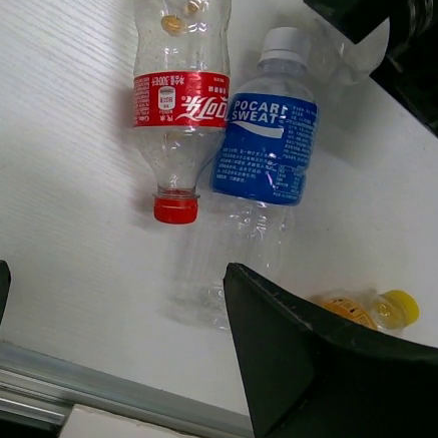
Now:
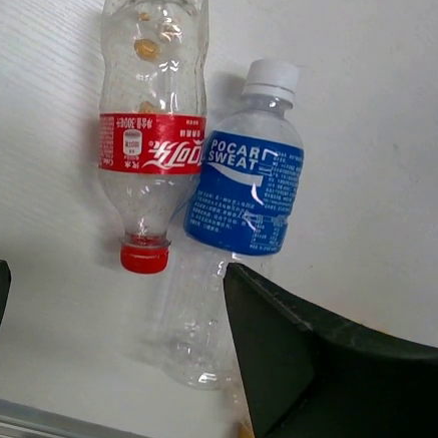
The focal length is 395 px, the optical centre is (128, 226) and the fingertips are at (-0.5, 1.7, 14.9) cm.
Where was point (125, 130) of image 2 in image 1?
[160, 88]
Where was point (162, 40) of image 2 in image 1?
[187, 14]
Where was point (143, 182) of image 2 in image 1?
[175, 137]
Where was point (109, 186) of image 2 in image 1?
[144, 144]
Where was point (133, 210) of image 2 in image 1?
[166, 165]
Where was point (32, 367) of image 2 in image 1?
[70, 322]
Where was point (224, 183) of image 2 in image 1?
[247, 138]
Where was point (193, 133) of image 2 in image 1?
[220, 90]
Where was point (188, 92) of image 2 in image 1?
[215, 53]
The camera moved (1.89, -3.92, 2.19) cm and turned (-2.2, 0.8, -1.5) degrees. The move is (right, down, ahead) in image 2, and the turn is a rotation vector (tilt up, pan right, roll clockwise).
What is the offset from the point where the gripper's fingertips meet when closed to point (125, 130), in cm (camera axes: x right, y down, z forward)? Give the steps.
Same point in image 1: (160, 88)
Lens distortion: small
Corrected for the turn = (160, 88) rotated by (2.2, -0.8, 1.5) degrees = (159, 72)
Disparity in y = 72 - 130 = -58 px
Pixels from centre = 72 - 226 = -154 px
Depth = (focal length × move down - pixels from centre × move ahead) / disparity = (395 × (-3.92) - (-154) × 2.19) / (-58) = (-1548.4 - (-337.26)) / (-58) = -1211.14 / (-58) = 20.9 cm
Right of the camera = (x - centre x) × depth / focal length = (125 - 128) × 20.9 / 395 = -0.2 cm
Down from the camera = (y - centre y) × depth / focal length = (130 - 226) × 20.9 / 395 = -5.1 cm
From the fingertips = (right, down, depth) - fingertips = (-0.2, -5.1, 20.9) - (-0.5, 1.7, 14.9) = (0.3, -6.8, 6.0) cm
Between the fingers? no
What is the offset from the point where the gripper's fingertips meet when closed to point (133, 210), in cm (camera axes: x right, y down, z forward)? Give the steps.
Same point in image 1: (166, 165)
Lens distortion: small
Corrected for the turn = (166, 165) rotated by (2.2, -0.8, 1.5) degrees = (162, 150)
Disparity in y = 150 - 210 = -60 px
Pixels from centre = 150 - 226 = -76 px
Depth = (focal length × move down - pixels from centre × move ahead) / disparity = (395 × (-3.92) - (-76) × 2.19) / (-60) = (-1548.4 - (-166.44)) / (-60) = -1381.96 / (-60) = 23.0 cm
Right of the camera = (x - centre x) × depth / focal length = (133 - 128) × 23.0 / 395 = 0.3 cm
Down from the camera = (y - centre y) × depth / focal length = (210 - 226) × 23.0 / 395 = -0.9 cm
From the fingertips = (right, down, depth) - fingertips = (0.3, -0.9, 23.0) - (-0.5, 1.7, 14.9) = (0.8, -2.6, 8.1) cm
Between the fingers? no
